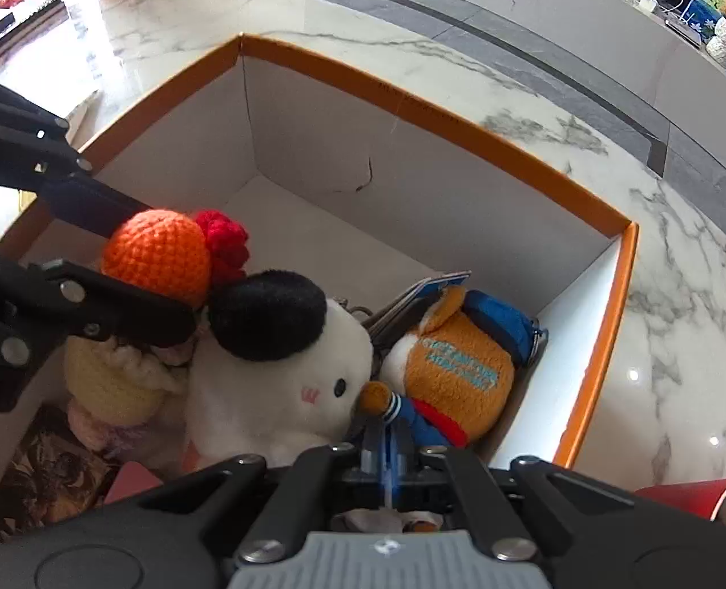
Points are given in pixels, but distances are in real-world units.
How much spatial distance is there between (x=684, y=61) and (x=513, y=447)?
1498 millimetres

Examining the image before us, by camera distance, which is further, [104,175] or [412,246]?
[412,246]

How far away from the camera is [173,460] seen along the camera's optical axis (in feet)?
0.603

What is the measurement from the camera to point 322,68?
0.587 feet

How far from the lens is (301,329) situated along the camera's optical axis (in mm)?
133

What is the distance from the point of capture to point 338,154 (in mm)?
219

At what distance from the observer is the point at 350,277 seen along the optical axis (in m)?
0.251

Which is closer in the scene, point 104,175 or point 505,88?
point 104,175

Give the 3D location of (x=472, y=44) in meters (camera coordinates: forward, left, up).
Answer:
(1.125, -0.321, 0.779)

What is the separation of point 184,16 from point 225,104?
32.8 centimetres

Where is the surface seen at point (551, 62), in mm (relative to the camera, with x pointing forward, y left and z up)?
(1147, -593, 771)

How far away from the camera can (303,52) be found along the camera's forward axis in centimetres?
17.7

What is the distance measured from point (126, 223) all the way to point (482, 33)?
4.624ft

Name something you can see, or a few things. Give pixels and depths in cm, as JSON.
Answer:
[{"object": "dark printed card", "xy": [48, 478], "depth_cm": 15.9}, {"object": "black ear", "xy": [268, 315], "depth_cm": 12.9}, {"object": "red paper cup", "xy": [710, 504], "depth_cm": 12.8}, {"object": "orange-rimmed white box", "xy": [454, 125], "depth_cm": 16.9}, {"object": "crocheted doll", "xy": [157, 261], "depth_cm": 12.1}]

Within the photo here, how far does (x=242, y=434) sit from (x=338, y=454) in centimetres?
6.0

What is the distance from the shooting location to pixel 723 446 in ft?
0.734

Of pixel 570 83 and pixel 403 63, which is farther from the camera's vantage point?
pixel 570 83

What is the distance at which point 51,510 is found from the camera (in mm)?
152
